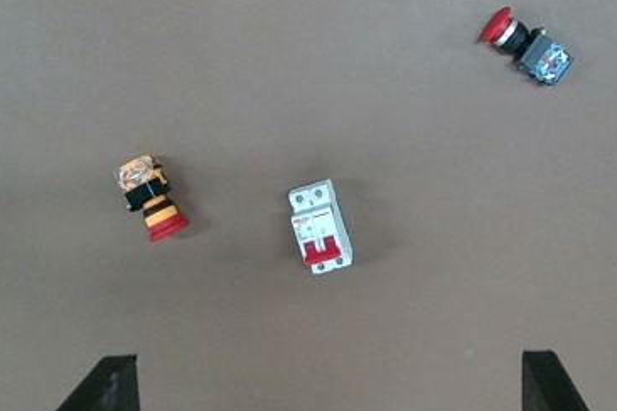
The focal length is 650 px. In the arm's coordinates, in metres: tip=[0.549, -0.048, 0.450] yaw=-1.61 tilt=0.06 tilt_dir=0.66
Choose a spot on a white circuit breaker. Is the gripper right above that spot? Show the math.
White circuit breaker: at (322, 238)
Going straight down, the gripper lands at: (375, 156)
Offset right in the picture ~ -0.044 m
Offset up in the picture ~ -0.063 m
Picture right, in the arm's axes = (cos(yaw), sin(yaw)) = (cos(-1.61), sin(-1.61)) = (-0.039, -0.999)
Picture up, in the arm's axes = (-sin(yaw), cos(yaw)) = (0.999, -0.039)
Move = offset right * picture right + offset up * picture up = -0.044 * (-0.039, -0.999) + (-0.063) * (0.999, -0.039) = (-0.061, 0.046) m
Target = tip + move = (0.549, -0.048) + (-0.061, 0.046) = (0.488, -0.002) m
Distance to move = sqrt((-0.061)**2 + 0.046**2) = 0.076 m
Lined up (within 0.02 m)? 0.076 >= 0.02, so no
